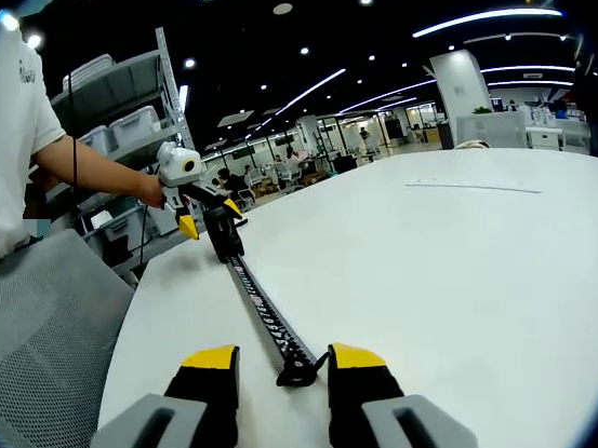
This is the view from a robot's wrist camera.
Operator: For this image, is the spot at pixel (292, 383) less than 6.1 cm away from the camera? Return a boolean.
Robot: False
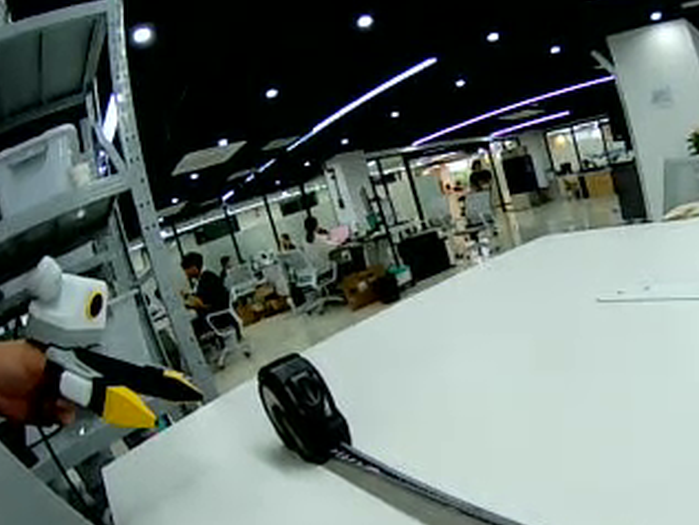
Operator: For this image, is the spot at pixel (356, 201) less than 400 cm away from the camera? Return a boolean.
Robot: False
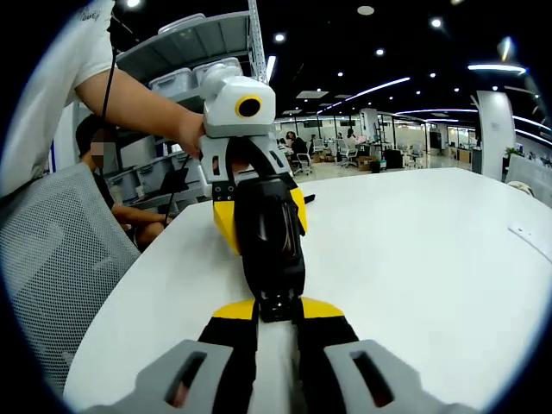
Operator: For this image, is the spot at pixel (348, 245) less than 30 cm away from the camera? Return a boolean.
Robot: True
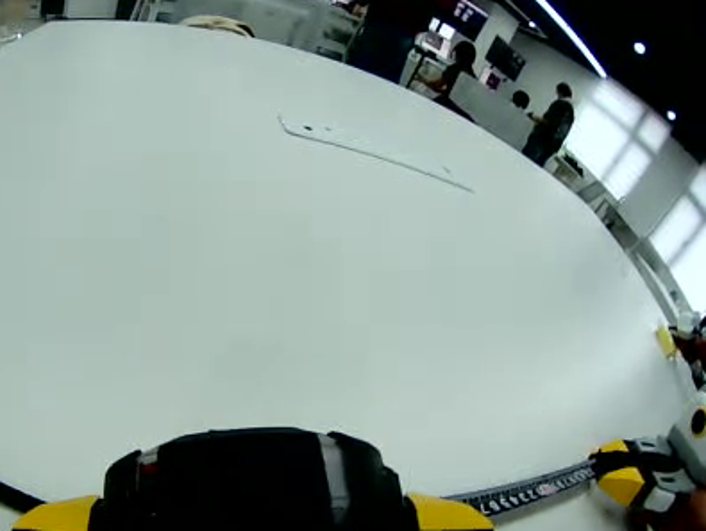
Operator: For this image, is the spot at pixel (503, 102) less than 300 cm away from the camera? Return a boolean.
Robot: True
